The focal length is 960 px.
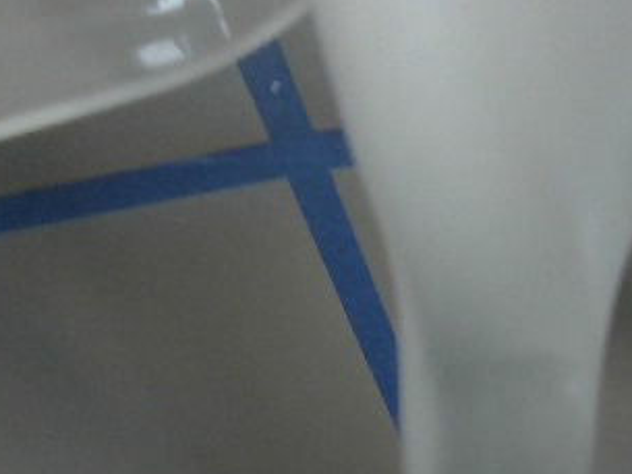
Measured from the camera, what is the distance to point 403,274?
4.89 inches

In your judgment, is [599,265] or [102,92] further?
[102,92]

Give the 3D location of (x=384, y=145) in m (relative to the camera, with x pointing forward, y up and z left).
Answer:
(0.118, 0.011, -0.008)

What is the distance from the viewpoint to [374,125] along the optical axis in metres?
0.12

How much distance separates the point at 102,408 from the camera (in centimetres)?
27.5

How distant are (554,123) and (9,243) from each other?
0.16 metres

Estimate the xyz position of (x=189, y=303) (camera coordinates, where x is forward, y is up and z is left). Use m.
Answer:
(0.242, -0.017, 0.031)

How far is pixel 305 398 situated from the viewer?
0.26 meters

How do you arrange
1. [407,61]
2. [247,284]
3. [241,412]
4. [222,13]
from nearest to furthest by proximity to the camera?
1. [407,61]
2. [222,13]
3. [247,284]
4. [241,412]

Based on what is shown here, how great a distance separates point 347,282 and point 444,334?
0.362ft

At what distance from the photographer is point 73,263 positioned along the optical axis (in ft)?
0.79

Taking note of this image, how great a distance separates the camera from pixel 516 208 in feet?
0.37

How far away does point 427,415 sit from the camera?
0.400 feet

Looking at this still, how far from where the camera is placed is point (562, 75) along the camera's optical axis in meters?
0.11

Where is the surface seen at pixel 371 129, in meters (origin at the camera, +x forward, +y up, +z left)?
(0.119, 0.013, -0.007)

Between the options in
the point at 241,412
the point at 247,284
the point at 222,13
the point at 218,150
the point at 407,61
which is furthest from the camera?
the point at 241,412

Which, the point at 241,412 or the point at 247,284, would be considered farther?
the point at 241,412

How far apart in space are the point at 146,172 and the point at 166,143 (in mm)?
10

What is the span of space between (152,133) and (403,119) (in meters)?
0.11

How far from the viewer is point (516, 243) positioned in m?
0.11

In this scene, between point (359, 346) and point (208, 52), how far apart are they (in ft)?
0.29

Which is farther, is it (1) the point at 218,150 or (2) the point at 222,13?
(1) the point at 218,150

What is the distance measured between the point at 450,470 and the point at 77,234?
0.14 m
